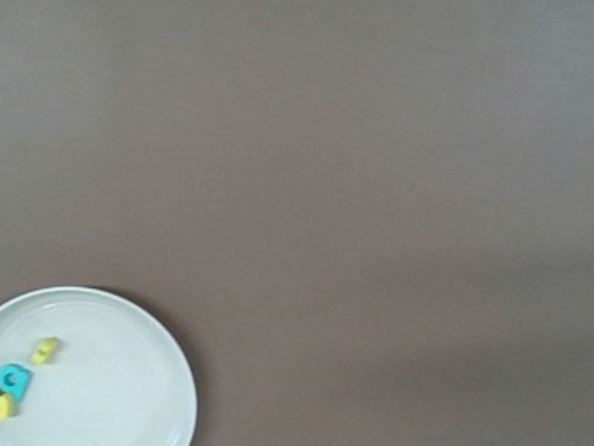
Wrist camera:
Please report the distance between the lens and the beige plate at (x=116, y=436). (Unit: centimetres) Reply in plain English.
Roughly 55.9 centimeters from the viewpoint.
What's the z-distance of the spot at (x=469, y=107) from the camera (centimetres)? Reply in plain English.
Close to 55.3 centimeters.
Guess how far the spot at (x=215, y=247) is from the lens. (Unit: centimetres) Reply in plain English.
54.8 centimeters.
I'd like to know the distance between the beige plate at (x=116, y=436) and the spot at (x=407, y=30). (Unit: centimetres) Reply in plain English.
roughly 40.8 centimeters
